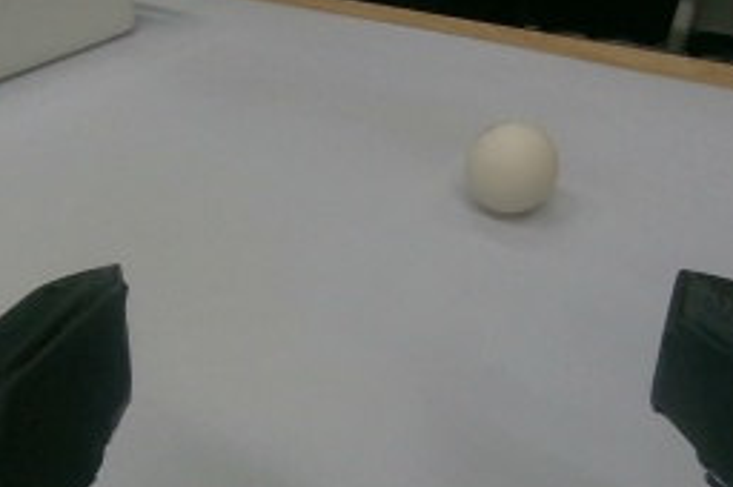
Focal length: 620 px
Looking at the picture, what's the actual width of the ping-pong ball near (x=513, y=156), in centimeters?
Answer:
The ping-pong ball near (x=513, y=156): about 3.7 centimeters.
